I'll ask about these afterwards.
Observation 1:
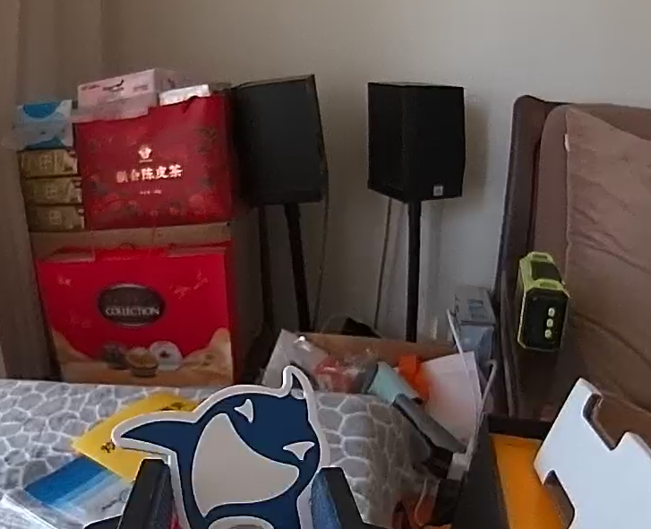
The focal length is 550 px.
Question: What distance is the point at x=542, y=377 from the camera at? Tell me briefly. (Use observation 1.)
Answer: Roughly 23.5 inches from the viewpoint.

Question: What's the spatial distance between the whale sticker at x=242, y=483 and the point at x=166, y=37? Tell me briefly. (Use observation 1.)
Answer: Best guess: 49.9 inches.

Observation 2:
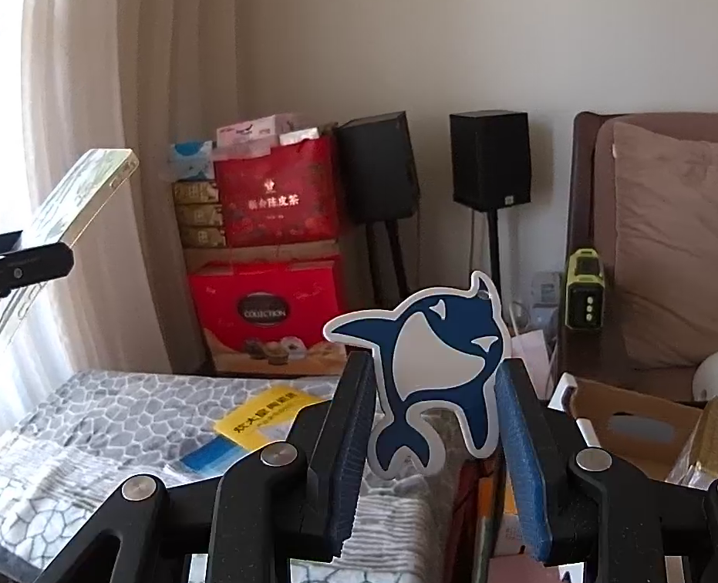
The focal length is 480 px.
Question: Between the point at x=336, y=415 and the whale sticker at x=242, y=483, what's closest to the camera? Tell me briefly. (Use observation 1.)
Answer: The whale sticker at x=242, y=483.

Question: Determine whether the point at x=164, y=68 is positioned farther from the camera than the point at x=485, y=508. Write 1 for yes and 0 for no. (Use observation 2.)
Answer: 1

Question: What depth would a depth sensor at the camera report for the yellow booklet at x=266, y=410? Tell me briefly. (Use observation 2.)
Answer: Roughly 21.4 inches from the viewpoint.

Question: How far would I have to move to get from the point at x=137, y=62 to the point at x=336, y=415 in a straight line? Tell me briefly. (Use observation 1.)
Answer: Just about 41.6 inches.

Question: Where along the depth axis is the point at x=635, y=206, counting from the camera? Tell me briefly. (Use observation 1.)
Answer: Estimated at 33.6 inches.

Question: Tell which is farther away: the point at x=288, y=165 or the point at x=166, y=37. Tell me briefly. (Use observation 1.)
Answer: That's the point at x=166, y=37.

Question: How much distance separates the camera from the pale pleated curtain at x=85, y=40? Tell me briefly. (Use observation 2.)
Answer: Depth: 26.8 inches.

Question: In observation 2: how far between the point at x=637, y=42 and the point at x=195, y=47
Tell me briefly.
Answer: Approximately 44.9 inches.

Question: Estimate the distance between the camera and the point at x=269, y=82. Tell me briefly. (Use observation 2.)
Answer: Maybe 50.2 inches.

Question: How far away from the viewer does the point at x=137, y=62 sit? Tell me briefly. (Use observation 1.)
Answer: Around 47.5 inches.

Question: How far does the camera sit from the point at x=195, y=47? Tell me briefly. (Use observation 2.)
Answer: Depth: 41.1 inches.

